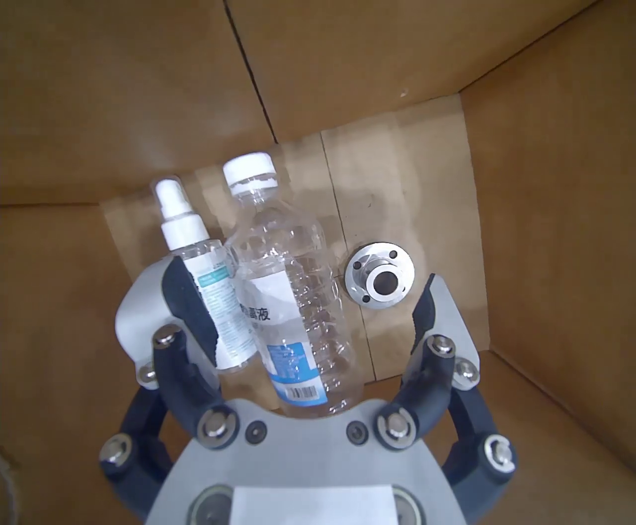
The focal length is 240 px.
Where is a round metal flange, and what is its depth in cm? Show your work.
Pixel: (380, 272)
Edge pixels: (345, 275), (414, 275)
Size in the image = 414 − 345 = 69 px
True size ≈ 5.5 cm
Depth = focal length × true size ÷ size in the image = 240 × 5.5 ÷ 69 = 19.1 cm
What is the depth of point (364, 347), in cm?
21.6
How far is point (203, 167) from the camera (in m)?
0.18
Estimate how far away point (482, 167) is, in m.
0.18
